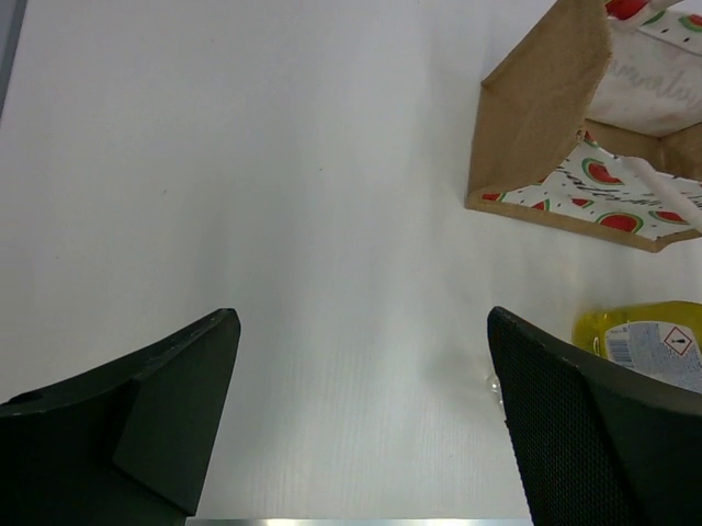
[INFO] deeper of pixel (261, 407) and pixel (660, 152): pixel (660, 152)
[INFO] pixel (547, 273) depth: 424 mm
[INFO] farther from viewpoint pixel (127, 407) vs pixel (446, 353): pixel (446, 353)
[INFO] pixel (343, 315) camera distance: 380 mm
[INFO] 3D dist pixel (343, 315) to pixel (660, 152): 381 mm
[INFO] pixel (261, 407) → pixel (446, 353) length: 170 mm
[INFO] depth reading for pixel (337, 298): 381 mm
